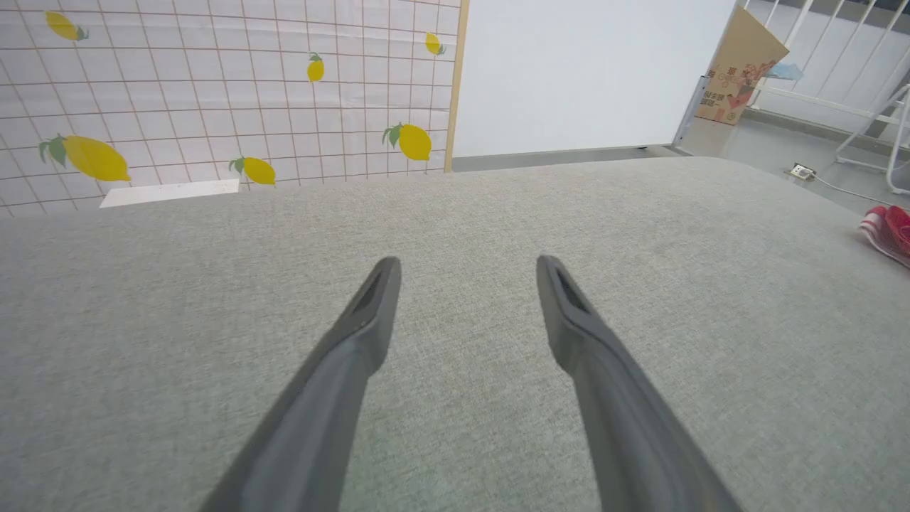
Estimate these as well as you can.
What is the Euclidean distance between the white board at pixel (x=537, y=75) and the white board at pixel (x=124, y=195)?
Approximately 1054 millimeters.

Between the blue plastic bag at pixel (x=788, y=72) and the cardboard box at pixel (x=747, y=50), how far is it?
Approximately 835 millimeters.

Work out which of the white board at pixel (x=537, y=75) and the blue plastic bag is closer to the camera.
The white board.

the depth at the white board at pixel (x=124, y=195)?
Approximately 615 millimeters.

